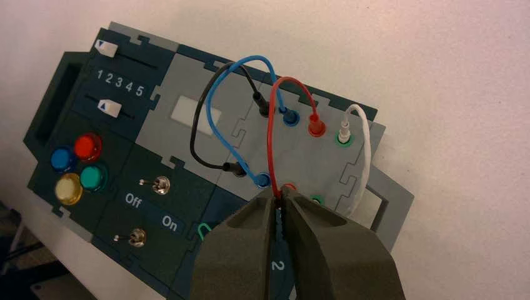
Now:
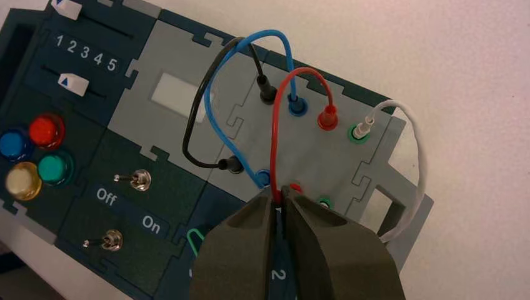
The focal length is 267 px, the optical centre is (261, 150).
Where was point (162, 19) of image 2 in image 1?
[179, 52]
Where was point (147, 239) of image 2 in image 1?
[166, 236]
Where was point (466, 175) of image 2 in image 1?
[460, 178]
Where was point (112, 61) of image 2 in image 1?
[139, 88]
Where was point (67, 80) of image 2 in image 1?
[104, 105]
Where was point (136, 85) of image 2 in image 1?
[158, 107]
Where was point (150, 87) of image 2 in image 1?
[169, 108]
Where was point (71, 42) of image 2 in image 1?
[108, 75]
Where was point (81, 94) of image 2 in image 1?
[115, 115]
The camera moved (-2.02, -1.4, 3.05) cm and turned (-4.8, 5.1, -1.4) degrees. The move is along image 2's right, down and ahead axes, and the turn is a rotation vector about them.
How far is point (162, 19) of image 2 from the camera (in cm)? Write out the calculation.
In image 1: (179, 52)
Lens distortion: small
Without the rotation = (179, 52) rotated by (4.8, -5.1, 1.4) degrees = (152, 20)
Parallax in x = 152 - 162 = -10 px
Pixels from centre = 152 - 261 = -109 px
Depth = (focal length × move right - pixels from centre × move ahead) / parallax = (267 × (-2.02) - (-109) × 3.05) / (-10) = (-539.34 - (-332.45)) / (-10) = -206.89 / (-10) = 20.7 cm
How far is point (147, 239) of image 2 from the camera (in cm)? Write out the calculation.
In image 1: (166, 236)
Lens distortion: small
Without the rotation = (166, 236) rotated by (4.8, -5.1, 1.4) degrees = (139, 212)
Parallax in y = 212 - 239 = -27 px
Pixels from centre = 212 - 150 = 62 px
Depth = (focal length × move down - pixels from centre × move ahead) / parallax = (267 × (-1.4) - 62 × 3.05) / (-27) = (-373.8 - 189.1) / (-27) = -562.9 / (-27) = 20.8 cm
